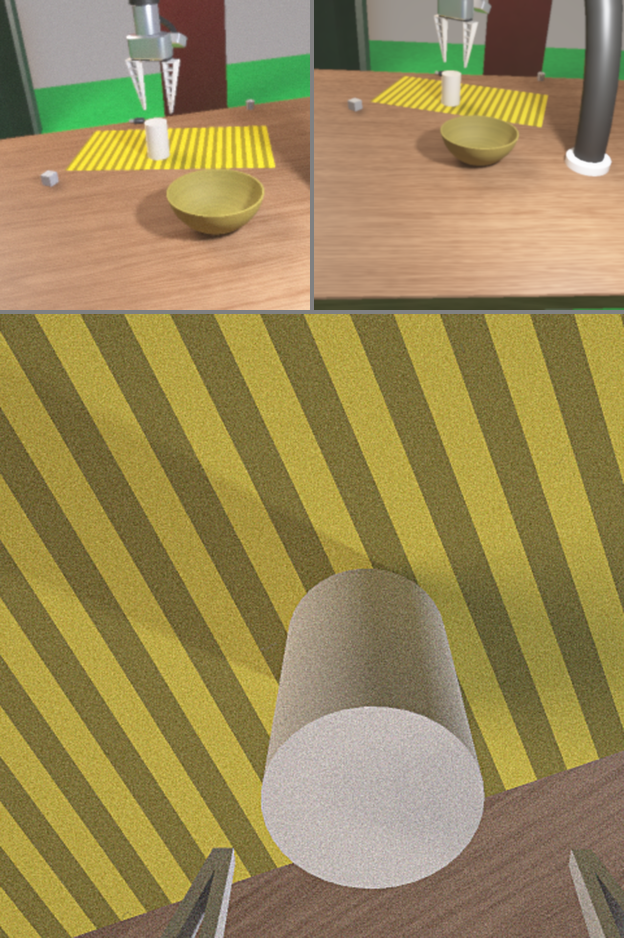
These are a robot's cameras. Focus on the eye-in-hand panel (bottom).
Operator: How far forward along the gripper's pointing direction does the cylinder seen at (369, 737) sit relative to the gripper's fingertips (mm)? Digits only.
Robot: 25
